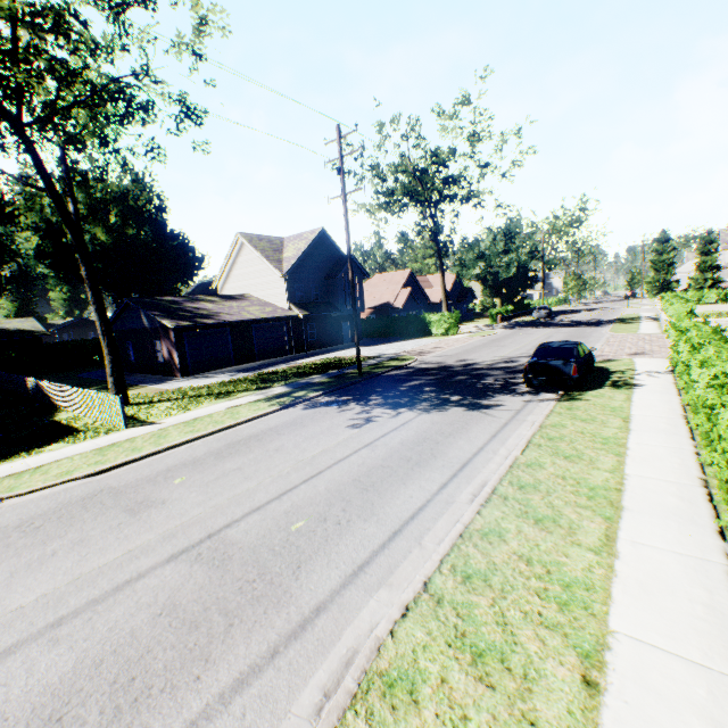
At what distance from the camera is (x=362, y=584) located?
4914 millimetres

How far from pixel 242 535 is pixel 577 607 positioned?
4962 millimetres

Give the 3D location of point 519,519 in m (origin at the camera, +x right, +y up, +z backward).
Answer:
(2.49, -2.49, -5.83)

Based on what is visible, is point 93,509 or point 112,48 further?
point 112,48

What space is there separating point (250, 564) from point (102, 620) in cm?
185

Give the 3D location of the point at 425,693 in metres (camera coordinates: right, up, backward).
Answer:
(0.57, -3.05, -3.37)

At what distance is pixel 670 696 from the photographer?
10.4 ft

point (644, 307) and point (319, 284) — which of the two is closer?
point (319, 284)

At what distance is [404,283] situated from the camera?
46188 mm

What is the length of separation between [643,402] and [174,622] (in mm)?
12764

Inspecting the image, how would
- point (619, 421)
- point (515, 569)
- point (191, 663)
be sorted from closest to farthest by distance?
point (191, 663)
point (515, 569)
point (619, 421)

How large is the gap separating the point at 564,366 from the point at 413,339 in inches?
939

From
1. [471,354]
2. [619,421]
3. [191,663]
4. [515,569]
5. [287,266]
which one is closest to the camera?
[191,663]

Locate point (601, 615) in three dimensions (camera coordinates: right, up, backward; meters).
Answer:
(2.61, -2.77, -4.00)

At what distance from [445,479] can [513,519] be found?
6.12 ft

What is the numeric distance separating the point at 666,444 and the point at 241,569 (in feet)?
29.5

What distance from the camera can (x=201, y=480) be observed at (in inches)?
334

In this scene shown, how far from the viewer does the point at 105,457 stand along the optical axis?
33.7ft

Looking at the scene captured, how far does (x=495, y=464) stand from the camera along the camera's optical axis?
316 inches

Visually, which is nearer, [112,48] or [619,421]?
[619,421]

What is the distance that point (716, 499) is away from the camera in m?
5.88

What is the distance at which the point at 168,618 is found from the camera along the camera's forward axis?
4.61 meters

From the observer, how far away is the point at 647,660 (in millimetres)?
3494
